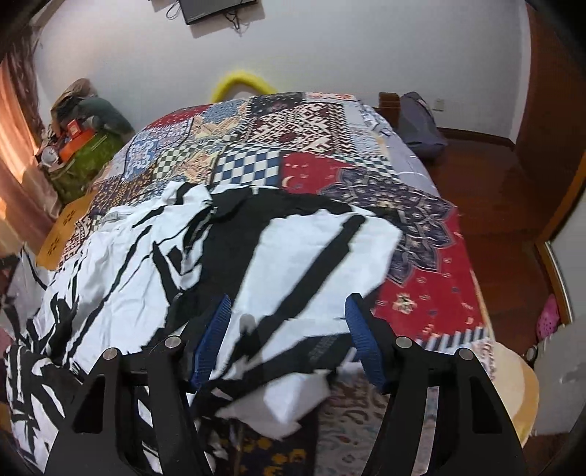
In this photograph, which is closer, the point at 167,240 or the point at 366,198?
the point at 366,198

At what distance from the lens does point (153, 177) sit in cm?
43.5

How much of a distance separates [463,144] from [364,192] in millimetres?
1722

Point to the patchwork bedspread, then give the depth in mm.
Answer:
(322, 172), 212 mm

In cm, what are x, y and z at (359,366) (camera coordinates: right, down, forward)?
(4.5, 7.5, 11.8)

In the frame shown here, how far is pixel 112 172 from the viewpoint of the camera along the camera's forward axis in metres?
0.529

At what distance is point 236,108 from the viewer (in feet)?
1.706

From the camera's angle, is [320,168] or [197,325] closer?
[197,325]

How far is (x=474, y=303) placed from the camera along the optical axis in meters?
0.114

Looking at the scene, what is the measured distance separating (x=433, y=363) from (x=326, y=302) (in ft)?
0.269

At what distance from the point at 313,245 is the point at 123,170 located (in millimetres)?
660

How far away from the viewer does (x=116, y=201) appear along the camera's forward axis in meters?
0.465

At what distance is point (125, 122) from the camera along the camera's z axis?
44.67 inches

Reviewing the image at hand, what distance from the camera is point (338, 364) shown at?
11.9 cm

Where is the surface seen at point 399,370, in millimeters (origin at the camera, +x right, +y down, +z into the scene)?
(39, 43, 61)

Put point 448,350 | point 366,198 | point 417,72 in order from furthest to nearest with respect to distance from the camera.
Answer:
1. point 417,72
2. point 366,198
3. point 448,350

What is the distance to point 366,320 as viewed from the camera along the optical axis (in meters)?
0.088

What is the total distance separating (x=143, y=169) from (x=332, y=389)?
0.608 meters

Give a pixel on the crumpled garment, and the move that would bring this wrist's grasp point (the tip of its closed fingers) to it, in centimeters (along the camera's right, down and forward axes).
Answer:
[205, 264], offset (-6.5, -2.0, 4.3)
